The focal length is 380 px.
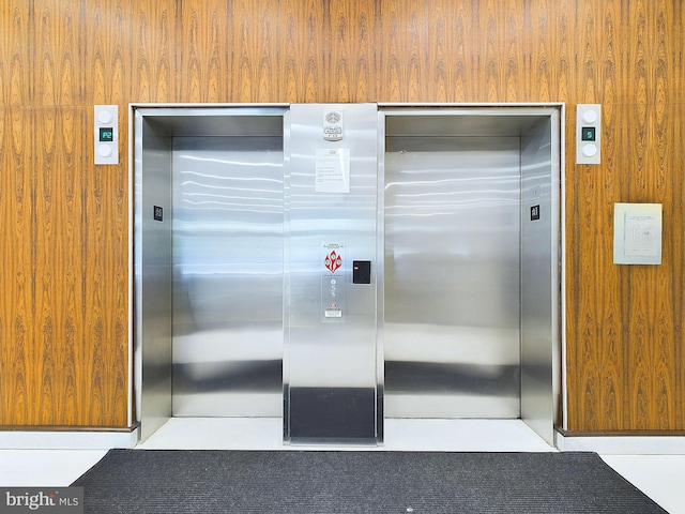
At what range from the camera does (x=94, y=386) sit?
2600 mm

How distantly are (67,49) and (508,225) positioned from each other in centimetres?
351

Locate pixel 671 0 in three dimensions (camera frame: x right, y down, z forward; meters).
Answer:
(2.23, -1.74, 2.57)

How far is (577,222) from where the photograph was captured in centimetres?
258

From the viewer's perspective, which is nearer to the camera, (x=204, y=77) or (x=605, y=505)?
(x=605, y=505)

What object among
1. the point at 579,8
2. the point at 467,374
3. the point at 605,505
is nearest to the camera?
the point at 605,505

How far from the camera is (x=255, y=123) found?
2.83 metres

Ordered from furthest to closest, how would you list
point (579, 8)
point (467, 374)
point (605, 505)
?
point (467, 374), point (579, 8), point (605, 505)

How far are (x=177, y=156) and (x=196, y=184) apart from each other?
0.28 meters

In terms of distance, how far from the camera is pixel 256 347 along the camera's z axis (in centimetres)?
318

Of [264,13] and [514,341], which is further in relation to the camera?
[514,341]

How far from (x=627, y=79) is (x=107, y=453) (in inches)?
170

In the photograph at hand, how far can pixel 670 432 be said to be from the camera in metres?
2.56

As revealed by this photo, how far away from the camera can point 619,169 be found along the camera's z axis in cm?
257

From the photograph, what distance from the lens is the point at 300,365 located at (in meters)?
2.60

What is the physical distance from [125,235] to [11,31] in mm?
1605

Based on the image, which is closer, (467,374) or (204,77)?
(204,77)

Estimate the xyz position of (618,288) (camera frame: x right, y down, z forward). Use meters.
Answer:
(1.87, 0.21, 2.57)

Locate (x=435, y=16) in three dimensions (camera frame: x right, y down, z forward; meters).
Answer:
(0.63, -1.63, 2.58)

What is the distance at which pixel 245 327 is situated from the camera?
3.18 metres

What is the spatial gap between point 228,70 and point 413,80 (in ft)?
4.16

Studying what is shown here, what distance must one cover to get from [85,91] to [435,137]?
8.56 feet

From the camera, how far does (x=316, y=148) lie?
259 cm
